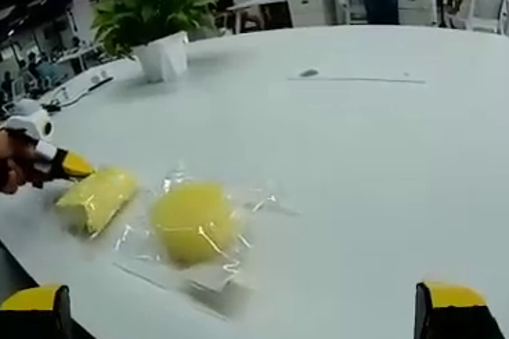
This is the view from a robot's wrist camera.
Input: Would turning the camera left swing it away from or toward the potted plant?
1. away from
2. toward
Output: 2
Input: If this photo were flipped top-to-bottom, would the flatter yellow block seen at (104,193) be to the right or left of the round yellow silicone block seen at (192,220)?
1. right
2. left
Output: 2
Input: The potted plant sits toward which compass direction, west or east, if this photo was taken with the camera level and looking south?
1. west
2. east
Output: 2
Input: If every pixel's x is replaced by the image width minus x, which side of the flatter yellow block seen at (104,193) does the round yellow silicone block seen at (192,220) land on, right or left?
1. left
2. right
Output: 1
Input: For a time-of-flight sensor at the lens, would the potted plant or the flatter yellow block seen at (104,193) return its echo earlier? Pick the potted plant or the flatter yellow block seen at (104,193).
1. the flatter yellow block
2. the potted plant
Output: 1
